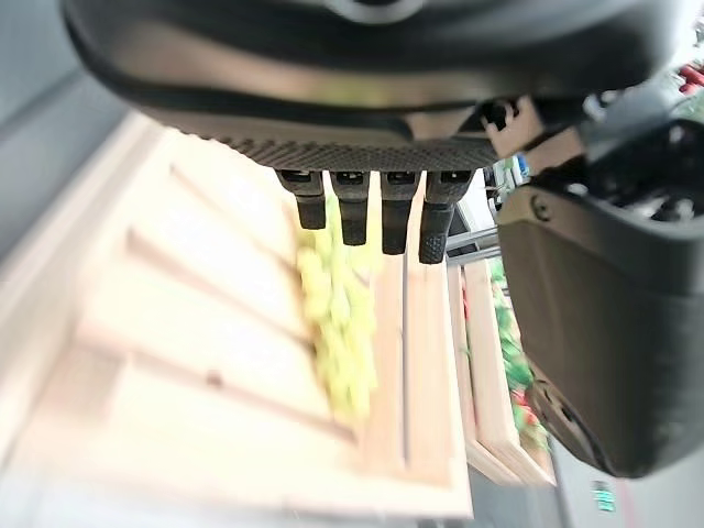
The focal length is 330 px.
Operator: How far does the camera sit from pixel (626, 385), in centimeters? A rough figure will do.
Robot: 6cm
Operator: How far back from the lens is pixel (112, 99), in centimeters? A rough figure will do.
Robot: 28cm
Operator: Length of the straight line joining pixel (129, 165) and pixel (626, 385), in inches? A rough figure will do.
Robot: 10in
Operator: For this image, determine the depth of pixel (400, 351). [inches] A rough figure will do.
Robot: 16in
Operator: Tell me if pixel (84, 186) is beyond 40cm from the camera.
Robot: no
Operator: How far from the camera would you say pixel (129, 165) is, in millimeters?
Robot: 200mm
